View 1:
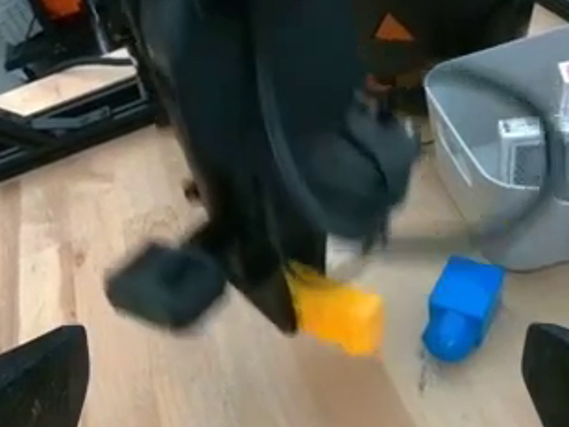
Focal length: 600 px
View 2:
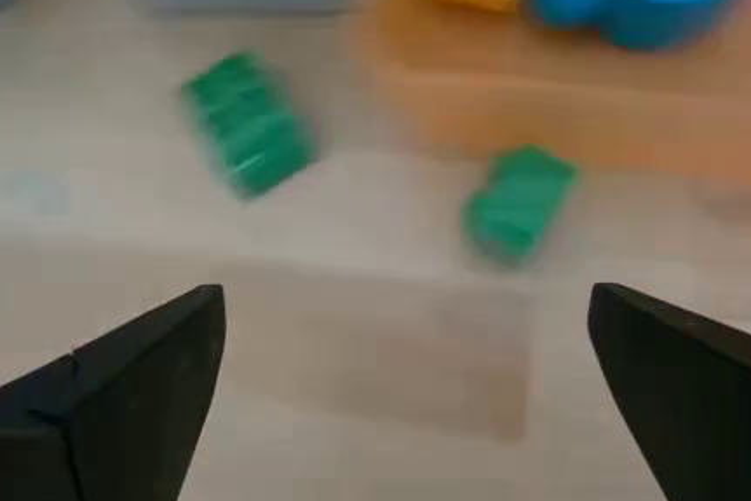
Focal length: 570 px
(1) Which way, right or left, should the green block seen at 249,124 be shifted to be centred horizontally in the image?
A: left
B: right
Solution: B
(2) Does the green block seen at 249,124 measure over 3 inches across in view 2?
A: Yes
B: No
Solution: B
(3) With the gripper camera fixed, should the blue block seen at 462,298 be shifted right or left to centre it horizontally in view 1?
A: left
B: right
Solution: A
